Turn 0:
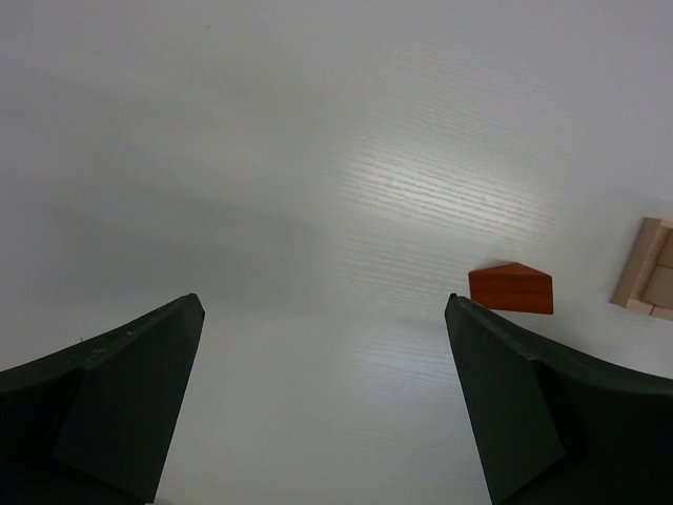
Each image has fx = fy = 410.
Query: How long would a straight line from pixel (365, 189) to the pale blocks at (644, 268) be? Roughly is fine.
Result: 0.23 m.
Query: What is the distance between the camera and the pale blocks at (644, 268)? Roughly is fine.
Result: 0.32 m.
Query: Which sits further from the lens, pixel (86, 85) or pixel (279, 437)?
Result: Pixel (279, 437).
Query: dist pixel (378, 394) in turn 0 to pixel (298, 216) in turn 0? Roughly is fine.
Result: 0.16 m.
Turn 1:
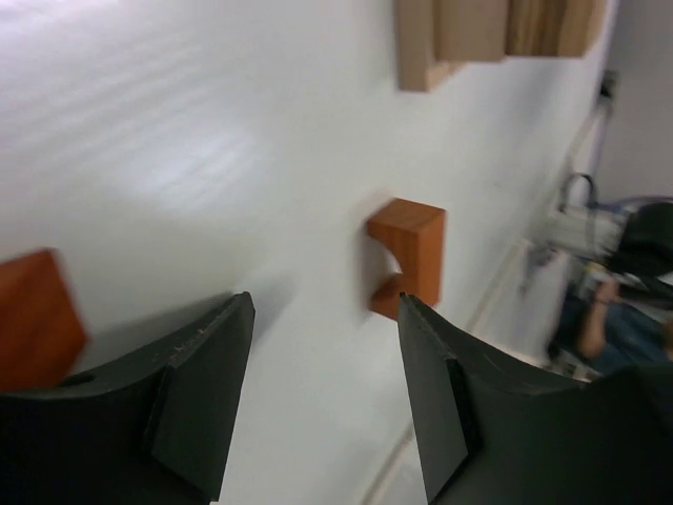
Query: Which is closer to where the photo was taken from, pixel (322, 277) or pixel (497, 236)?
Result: Pixel (322, 277).
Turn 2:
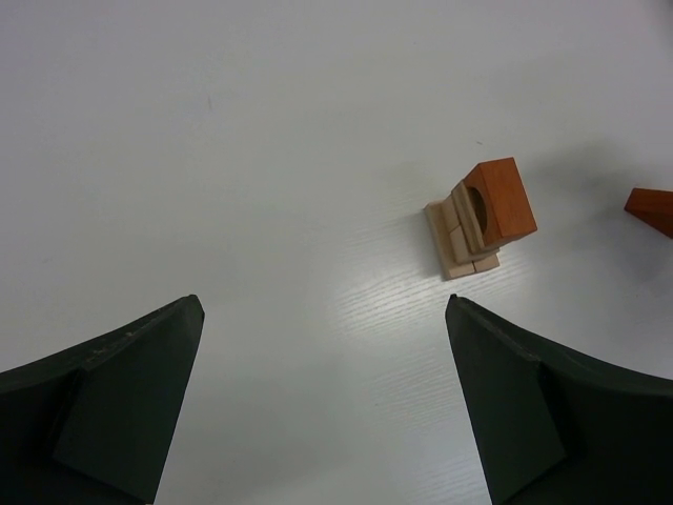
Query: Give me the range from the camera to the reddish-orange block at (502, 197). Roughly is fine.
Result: 0.30 m.
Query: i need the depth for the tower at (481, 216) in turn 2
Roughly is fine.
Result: 0.33 m.
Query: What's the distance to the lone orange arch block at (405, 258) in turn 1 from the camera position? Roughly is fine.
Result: 0.21 m.
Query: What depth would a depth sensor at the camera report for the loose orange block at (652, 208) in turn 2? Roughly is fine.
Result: 0.41 m.
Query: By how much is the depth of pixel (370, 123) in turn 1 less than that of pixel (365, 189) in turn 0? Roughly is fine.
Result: 0.11 m.
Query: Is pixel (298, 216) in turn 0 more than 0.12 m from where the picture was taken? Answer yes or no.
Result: Yes.
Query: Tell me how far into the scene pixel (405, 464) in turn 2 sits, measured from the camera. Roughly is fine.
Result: 0.36 m.
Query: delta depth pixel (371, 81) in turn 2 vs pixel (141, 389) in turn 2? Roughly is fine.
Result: 0.33 m.
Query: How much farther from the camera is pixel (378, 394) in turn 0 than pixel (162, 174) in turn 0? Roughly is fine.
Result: 0.05 m.
